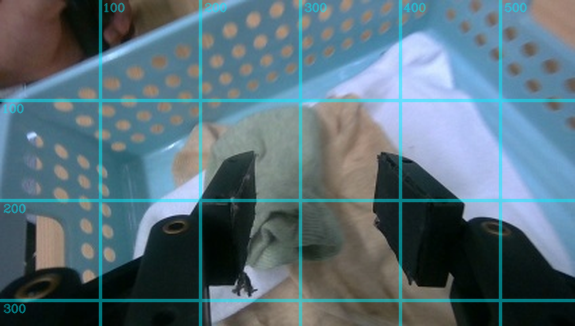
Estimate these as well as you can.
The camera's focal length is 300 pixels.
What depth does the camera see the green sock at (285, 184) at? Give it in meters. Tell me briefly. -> Estimated at 0.138 m.
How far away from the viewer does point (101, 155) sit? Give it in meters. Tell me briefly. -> Looks like 0.203 m.
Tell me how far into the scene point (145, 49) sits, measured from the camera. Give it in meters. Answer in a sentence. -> Its depth is about 0.161 m.
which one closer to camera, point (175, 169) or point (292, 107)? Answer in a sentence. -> Pretty sure it's point (292, 107).
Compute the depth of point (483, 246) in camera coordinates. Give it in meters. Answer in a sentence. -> The camera is 0.062 m from point (483, 246).
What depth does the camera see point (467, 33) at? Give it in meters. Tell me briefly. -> 0.200 m from the camera.
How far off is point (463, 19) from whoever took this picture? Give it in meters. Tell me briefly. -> Roughly 0.199 m from the viewpoint.
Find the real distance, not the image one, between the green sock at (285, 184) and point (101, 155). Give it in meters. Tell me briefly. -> Just about 0.144 m.
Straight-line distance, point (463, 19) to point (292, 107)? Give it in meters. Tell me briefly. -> approx 0.140 m
